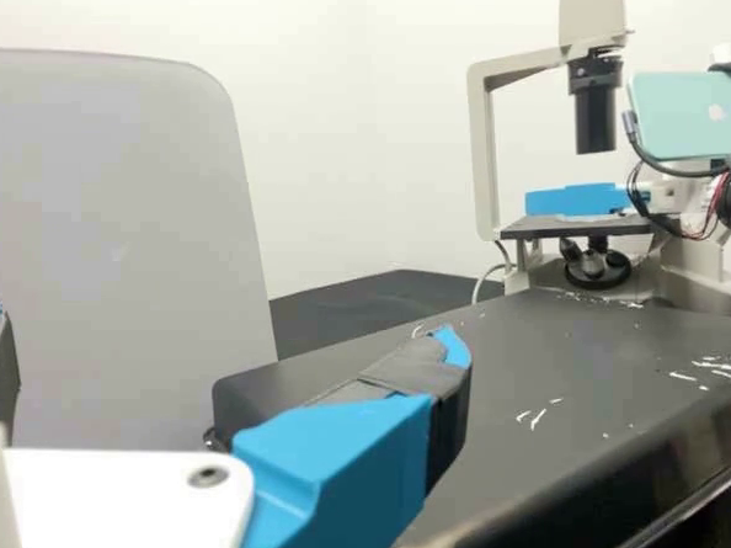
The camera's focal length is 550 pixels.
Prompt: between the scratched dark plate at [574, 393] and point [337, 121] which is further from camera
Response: Point [337, 121].

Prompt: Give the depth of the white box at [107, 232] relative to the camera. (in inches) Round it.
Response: Approximately 15 inches.

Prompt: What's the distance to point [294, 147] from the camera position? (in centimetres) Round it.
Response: Approximately 124 centimetres.

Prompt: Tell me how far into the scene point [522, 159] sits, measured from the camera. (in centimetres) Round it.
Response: Approximately 109 centimetres.

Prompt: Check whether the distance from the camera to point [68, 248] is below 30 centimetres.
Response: Nope.

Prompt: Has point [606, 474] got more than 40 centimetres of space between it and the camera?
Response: Nope.

